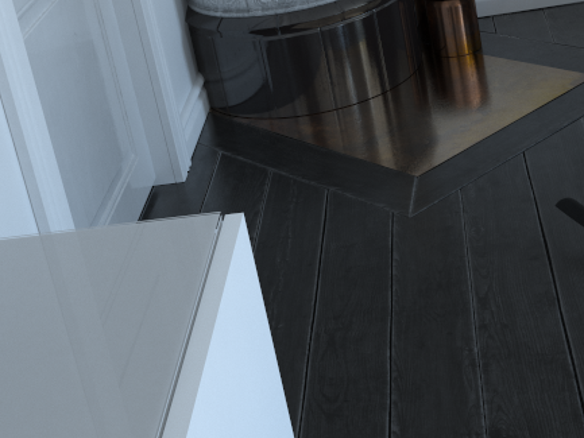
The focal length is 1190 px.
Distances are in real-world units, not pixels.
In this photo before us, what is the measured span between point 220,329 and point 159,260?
31.1ft

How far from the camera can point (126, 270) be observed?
422 inches

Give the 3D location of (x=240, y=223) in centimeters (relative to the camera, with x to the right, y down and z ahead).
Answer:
(-7, 0, 151)

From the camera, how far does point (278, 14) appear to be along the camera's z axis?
3.58 metres

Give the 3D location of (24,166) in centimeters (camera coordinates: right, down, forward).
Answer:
(-52, -10, 227)

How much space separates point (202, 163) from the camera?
3.53 metres

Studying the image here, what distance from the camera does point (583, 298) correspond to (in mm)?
2570

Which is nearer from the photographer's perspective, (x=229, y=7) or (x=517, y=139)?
(x=517, y=139)

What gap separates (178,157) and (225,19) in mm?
519

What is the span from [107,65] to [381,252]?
87 centimetres

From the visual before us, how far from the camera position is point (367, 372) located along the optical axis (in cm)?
247

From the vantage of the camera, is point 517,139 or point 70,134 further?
point 517,139

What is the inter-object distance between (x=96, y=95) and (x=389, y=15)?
113 cm

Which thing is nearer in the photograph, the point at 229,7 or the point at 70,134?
the point at 70,134

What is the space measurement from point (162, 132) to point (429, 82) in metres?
0.91

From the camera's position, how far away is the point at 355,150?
3414 millimetres

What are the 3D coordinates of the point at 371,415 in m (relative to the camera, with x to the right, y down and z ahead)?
(0.15, 0.37, 2.34)

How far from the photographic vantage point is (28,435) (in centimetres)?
997

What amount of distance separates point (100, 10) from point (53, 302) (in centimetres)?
774

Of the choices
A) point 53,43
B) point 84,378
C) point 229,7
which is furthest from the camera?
point 84,378

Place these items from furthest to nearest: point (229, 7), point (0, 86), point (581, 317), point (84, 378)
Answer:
point (84, 378) > point (229, 7) > point (581, 317) > point (0, 86)

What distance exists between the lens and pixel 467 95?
362cm

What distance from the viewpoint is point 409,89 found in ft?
12.3
